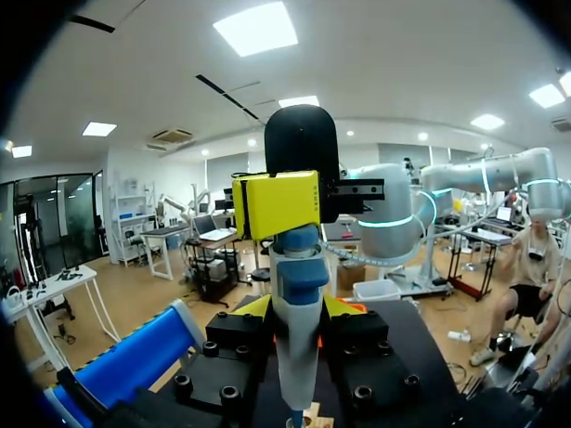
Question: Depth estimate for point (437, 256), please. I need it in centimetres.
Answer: I'd estimate 276.2 centimetres.

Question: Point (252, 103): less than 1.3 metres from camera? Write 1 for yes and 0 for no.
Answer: 0

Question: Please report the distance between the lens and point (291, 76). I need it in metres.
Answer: Close to 1.979 metres.

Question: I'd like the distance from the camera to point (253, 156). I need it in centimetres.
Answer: The camera is 563.3 centimetres from point (253, 156).

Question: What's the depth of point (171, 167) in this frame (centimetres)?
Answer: Around 489.9 centimetres.

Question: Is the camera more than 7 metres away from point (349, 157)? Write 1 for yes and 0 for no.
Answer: 0

